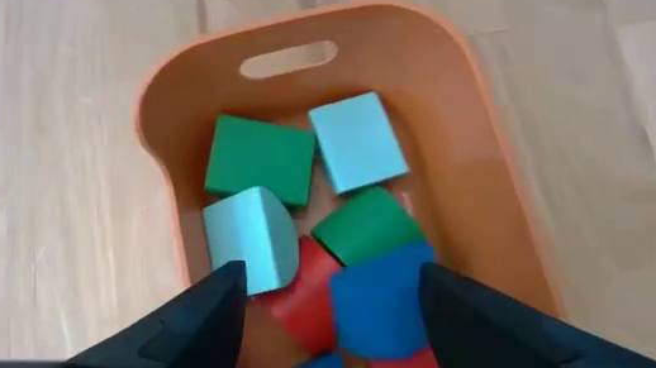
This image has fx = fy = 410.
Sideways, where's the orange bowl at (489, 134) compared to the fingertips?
Right 0.047 m.

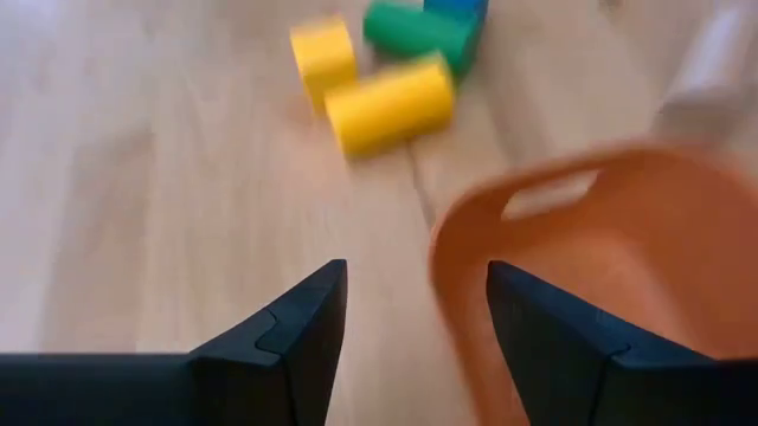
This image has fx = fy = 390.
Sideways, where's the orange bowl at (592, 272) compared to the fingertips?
Right 0.079 m.

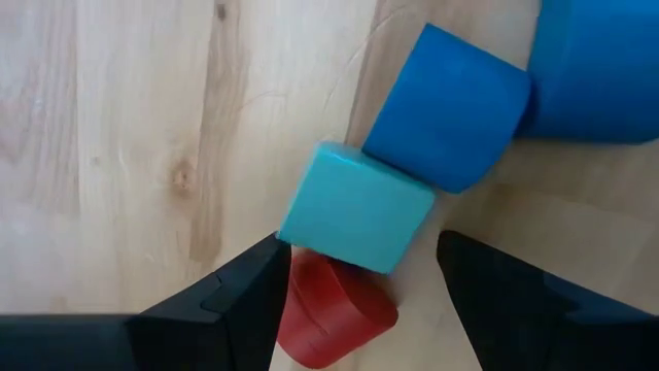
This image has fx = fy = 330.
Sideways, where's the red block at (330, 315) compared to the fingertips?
Left 0.011 m.

